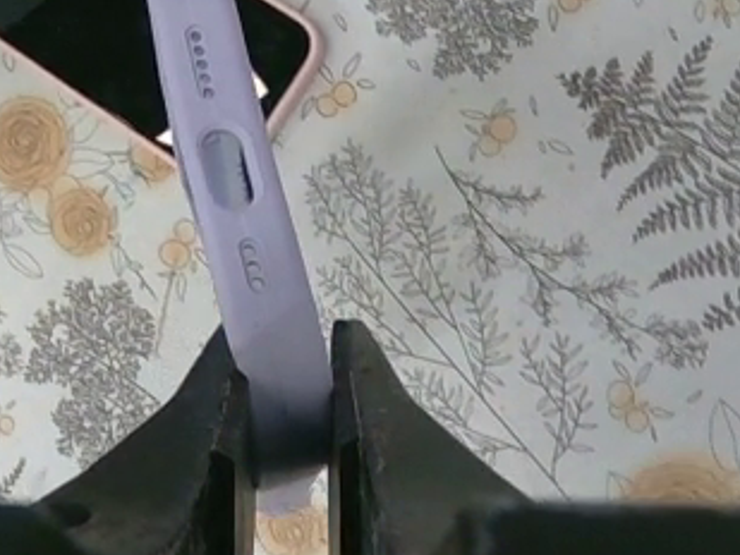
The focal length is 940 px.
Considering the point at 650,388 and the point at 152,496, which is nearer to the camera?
the point at 152,496

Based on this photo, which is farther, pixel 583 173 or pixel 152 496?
pixel 583 173

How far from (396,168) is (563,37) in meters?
0.078

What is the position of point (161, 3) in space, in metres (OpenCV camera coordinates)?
(-0.030, -0.040, 0.132)

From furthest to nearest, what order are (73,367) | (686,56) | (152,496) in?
(73,367)
(686,56)
(152,496)

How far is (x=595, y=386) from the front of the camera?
0.348m

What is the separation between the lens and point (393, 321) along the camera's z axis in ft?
1.174

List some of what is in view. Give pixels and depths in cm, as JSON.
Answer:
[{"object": "empty lilac silicone case", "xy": [235, 168], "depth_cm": 12.5}]

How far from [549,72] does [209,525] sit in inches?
11.73

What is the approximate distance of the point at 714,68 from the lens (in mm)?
339

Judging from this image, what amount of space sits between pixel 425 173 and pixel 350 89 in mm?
43

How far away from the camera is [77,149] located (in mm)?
373

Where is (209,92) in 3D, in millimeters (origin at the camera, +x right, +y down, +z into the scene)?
(-22, -26, 127)

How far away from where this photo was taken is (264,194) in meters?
0.125

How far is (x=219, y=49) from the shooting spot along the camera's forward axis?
0.423 ft

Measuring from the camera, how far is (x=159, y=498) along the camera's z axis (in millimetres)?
78

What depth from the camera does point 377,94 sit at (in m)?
0.356

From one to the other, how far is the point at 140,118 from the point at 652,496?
235 mm
